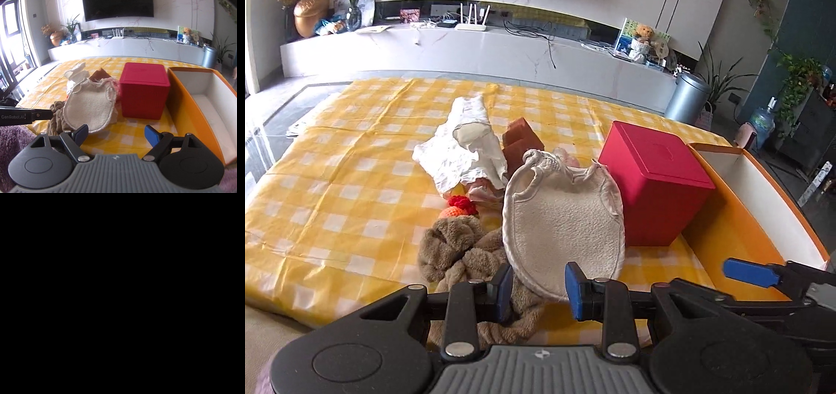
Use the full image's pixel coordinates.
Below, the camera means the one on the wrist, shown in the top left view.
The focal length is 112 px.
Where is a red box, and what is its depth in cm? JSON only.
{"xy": [143, 92], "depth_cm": 23.7}
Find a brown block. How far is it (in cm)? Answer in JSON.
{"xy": [99, 74], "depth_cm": 39.0}
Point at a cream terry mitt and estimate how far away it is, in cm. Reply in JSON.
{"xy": [88, 107], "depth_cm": 26.0}
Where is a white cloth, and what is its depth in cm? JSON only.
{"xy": [75, 72], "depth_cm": 32.3}
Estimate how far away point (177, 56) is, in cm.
145.0
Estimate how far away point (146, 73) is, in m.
0.255
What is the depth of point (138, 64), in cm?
29.3
